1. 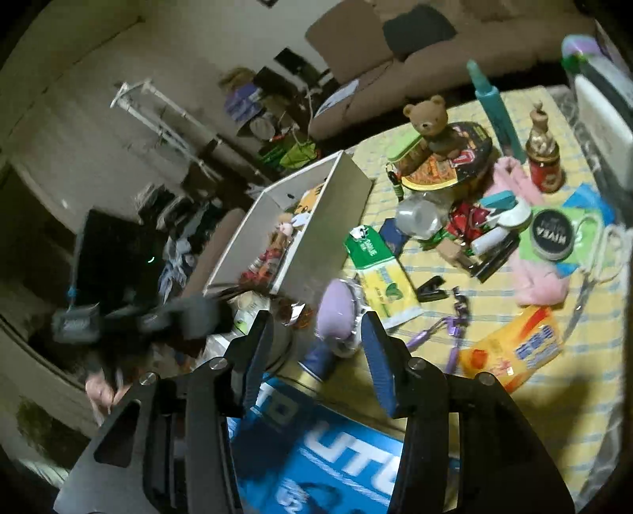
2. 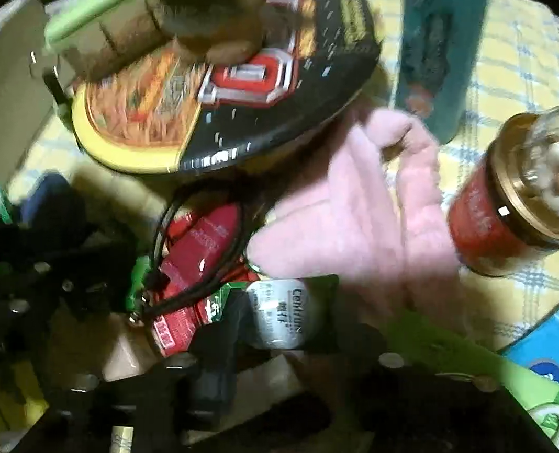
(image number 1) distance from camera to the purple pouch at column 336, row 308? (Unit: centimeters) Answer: The distance between the lens and the purple pouch at column 336, row 308 is 32.8 cm.
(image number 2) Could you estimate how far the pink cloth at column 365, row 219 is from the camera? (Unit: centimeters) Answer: From the look of it, the pink cloth at column 365, row 219 is 13.0 cm from the camera.
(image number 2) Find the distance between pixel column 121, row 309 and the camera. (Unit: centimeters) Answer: Pixel column 121, row 309 is at a depth of 14.1 cm.
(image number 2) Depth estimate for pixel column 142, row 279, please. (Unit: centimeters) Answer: Measured from the camera, pixel column 142, row 279 is 14.4 cm away.
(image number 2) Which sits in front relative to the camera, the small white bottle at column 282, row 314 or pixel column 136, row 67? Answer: Of pixel column 136, row 67 and the small white bottle at column 282, row 314, the one nearer the lens is the small white bottle at column 282, row 314.
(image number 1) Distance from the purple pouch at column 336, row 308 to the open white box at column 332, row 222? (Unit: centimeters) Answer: The distance of the open white box at column 332, row 222 from the purple pouch at column 336, row 308 is about 15.1 cm.
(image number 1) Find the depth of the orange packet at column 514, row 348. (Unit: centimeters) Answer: In camera coordinates, the orange packet at column 514, row 348 has a depth of 15.1 cm.
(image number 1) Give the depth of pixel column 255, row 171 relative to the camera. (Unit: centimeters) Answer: Along the camera's viewing axis, pixel column 255, row 171 is 157.5 cm out.
